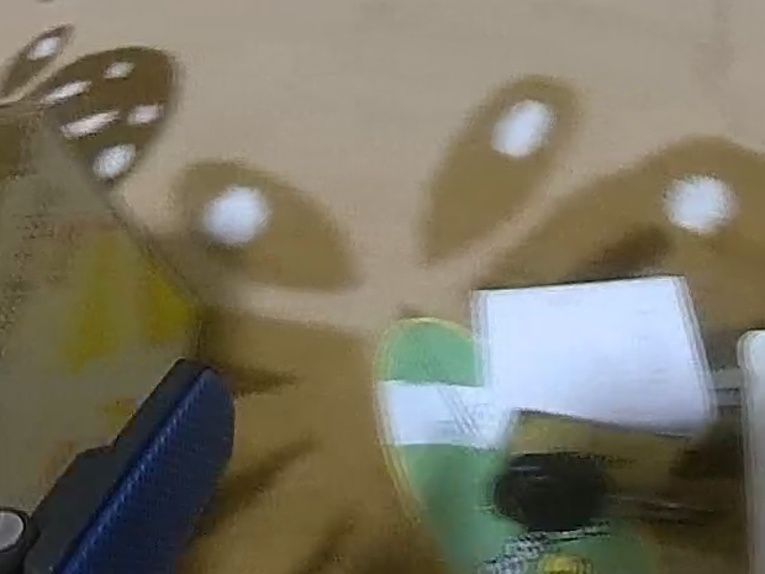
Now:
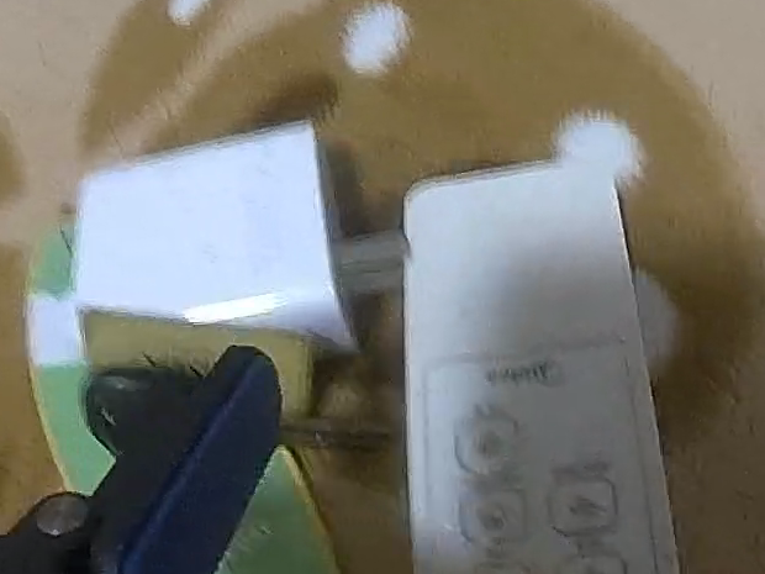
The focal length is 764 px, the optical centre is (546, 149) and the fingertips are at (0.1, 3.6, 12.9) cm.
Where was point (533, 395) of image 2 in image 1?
out of view
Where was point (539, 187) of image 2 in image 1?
out of view
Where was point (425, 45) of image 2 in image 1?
[743, 217]
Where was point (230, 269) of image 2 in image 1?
[624, 386]
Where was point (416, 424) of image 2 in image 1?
[754, 505]
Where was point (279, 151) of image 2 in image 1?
[655, 297]
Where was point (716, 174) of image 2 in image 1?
out of view
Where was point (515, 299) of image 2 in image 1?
out of view
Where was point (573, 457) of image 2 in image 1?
out of view
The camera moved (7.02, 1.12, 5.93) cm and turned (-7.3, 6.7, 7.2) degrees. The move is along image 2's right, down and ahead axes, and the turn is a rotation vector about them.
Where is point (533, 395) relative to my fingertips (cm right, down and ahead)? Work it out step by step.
Same point in image 1: out of view, so can't triangulate
Depth ≈ 14.1 cm
Right of the camera ≈ -0.2 cm
Down from the camera ≈ 4.7 cm
Offset = (right, down, depth) - fingertips = (-0.2, 4.7, 14.1) - (0.1, 3.6, 12.9) = (-0.3, 1.1, 1.2) cm
Between the fingers? maybe
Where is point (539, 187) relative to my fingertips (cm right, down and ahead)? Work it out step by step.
Same point in image 1: out of view, so can't triangulate
Depth ≈ 16.8 cm
Right of the camera = (x - centre x) * depth / focal length = (539 - 546) * 16.8 / 764 = -0.2 cm
Down from the camera = (y - centre y) * depth / focal length = (187 - 149) * 16.8 / 764 = 0.8 cm
Offset = (right, down, depth) - fingertips = (-0.2, 0.8, 16.8) - (0.1, 3.6, 12.9) = (-0.3, -2.8, 3.9) cm
Between the fingers? no
